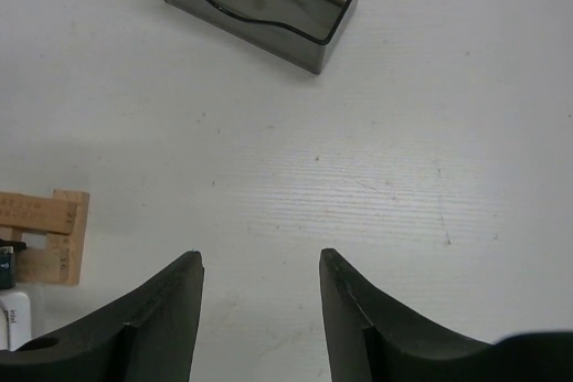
the tower at pixel (36, 231) left/right of gripper = Left.
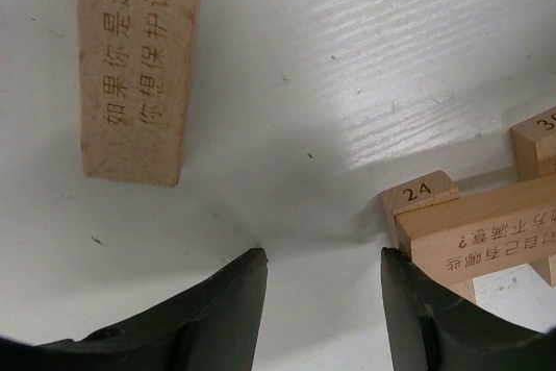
the loose wood block left/right of gripper = Left.
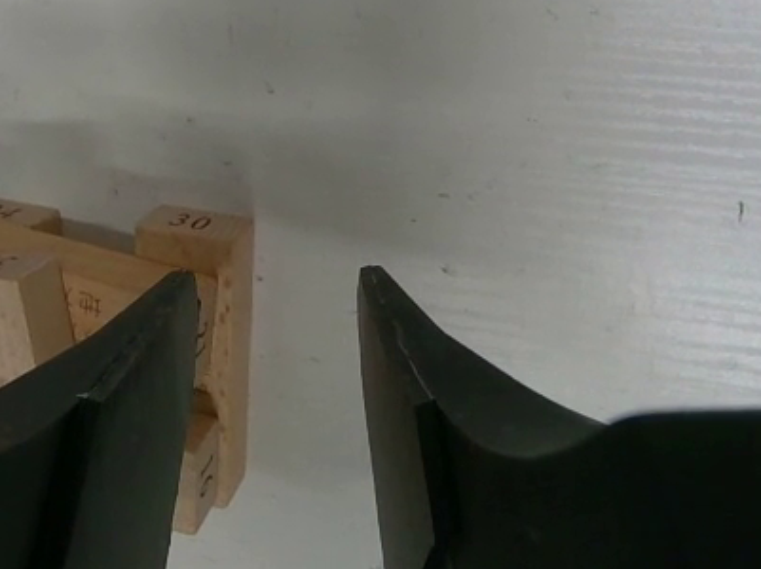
the tower at pixel (234, 334) left/right of gripper = Left.
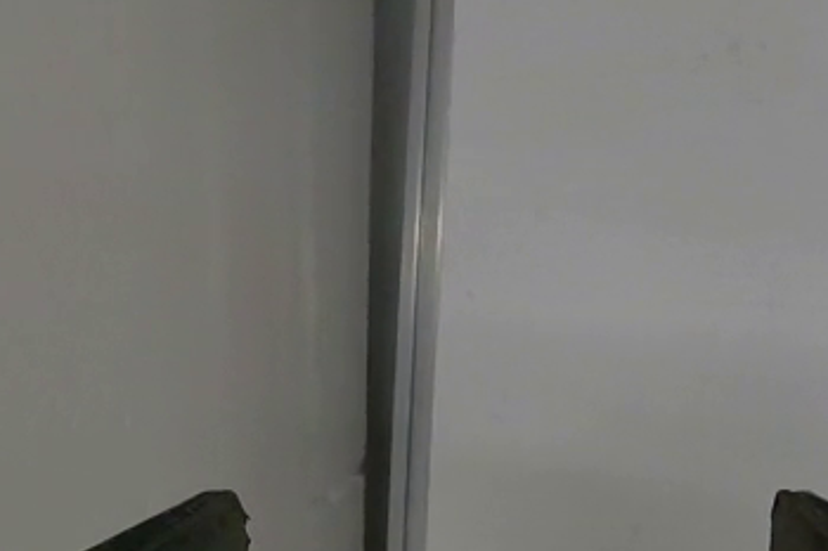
the thin metal rail at pixel (408, 301) left/right of gripper = Left.
